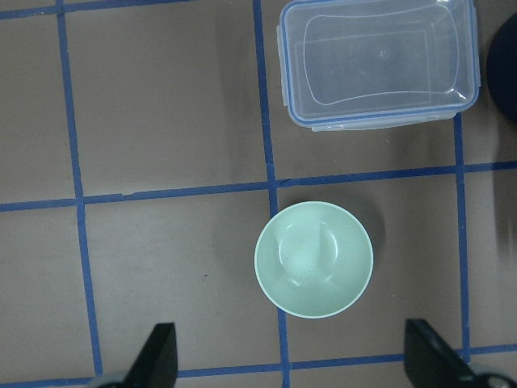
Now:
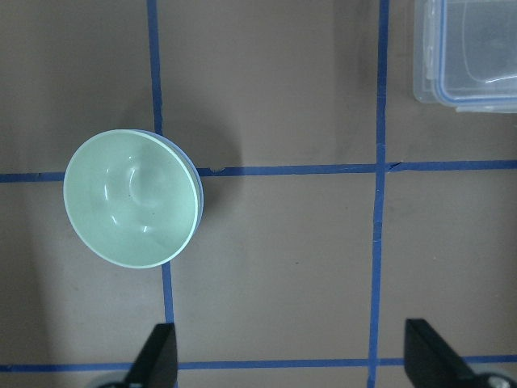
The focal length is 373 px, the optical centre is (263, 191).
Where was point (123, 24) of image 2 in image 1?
[42, 77]
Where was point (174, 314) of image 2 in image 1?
[99, 329]
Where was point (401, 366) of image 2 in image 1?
[313, 369]
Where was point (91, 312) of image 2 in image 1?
[25, 331]
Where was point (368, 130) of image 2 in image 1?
[257, 152]
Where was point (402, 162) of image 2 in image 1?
[290, 179]
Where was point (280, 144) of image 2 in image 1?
[182, 169]
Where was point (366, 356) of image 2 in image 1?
[278, 361]
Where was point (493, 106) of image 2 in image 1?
[342, 124]
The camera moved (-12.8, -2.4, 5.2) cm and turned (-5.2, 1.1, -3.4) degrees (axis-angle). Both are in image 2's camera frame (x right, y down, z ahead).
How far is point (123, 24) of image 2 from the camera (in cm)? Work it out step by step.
Match in image 1: (42, 77)
Lens distortion: small
Without the rotation = (42, 77) rotated by (5.2, -1.1, 3.4) degrees = (33, 23)
Parallax in x = 33 - 123 = -90 px
Pixels from centre = 33 - 263 = -230 px
Depth = (focal length × move right - pixels from centre × move ahead) / parallax = (373 × (-12.8) - (-230) × 5.2) / (-90) = (-4774.4 - (-1196)) / (-90) = -3578.4 / (-90) = 39.8 cm
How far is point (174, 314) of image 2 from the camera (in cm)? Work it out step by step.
Match in image 1: (99, 329)
Lens distortion: small
Without the rotation = (99, 329) rotated by (5.2, -1.1, 3.4) degrees = (88, 283)
Parallax in x = 88 - 174 = -86 px
Pixels from centre = 88 - 263 = -175 px
Depth = (focal length × move right - pixels from centre × move ahead) / parallax = (373 × (-12.8) - (-175) × 5.2) / (-86) = (-4774.4 - (-910)) / (-86) = -3864.4 / (-86) = 44.9 cm
